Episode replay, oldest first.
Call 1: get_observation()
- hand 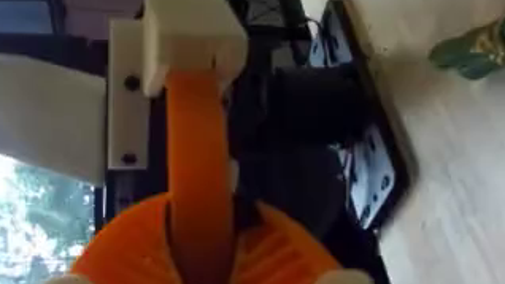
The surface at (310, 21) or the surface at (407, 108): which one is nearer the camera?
The surface at (407, 108)
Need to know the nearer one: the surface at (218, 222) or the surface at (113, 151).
The surface at (218, 222)
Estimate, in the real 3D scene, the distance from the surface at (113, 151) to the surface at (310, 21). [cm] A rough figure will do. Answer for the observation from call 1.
35 centimetres
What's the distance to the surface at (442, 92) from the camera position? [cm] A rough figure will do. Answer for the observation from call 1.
37 centimetres
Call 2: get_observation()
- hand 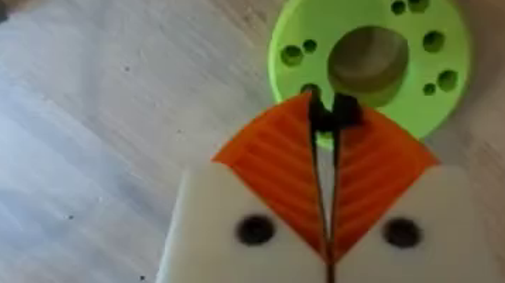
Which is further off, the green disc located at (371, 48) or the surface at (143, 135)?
The surface at (143, 135)
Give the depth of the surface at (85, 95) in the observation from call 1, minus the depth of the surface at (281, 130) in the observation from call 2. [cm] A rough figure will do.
14 centimetres
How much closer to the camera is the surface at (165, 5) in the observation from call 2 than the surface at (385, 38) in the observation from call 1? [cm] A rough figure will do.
21 centimetres
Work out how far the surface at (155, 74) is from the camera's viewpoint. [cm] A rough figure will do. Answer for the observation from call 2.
25 centimetres
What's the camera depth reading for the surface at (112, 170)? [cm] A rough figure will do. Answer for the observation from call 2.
28 centimetres
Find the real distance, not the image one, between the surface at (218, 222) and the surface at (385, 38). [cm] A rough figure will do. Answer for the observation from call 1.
31 centimetres
